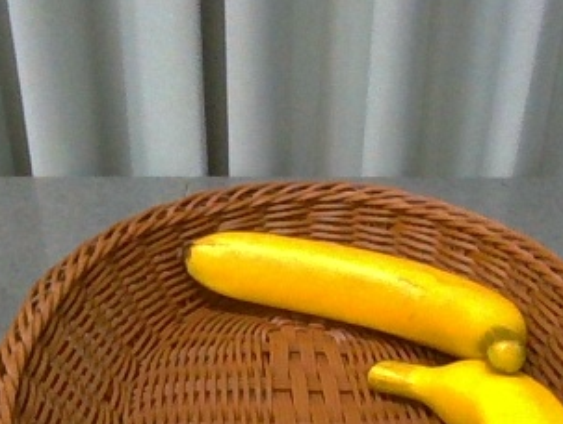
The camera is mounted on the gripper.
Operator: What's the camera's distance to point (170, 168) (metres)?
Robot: 0.660
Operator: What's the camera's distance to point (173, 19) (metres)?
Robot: 0.604
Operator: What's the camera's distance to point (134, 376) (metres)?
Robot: 0.353
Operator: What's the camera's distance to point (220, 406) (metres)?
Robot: 0.336
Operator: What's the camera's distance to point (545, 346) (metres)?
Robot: 0.336
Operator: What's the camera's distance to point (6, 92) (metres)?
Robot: 0.649
